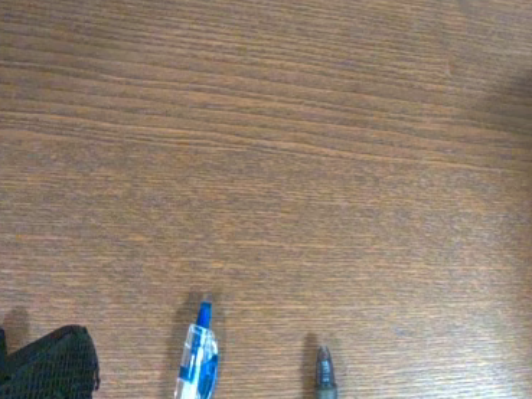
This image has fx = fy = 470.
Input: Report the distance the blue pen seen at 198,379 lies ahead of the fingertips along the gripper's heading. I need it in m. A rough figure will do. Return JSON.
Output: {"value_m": 0.07}
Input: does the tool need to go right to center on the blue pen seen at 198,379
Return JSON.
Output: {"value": false}
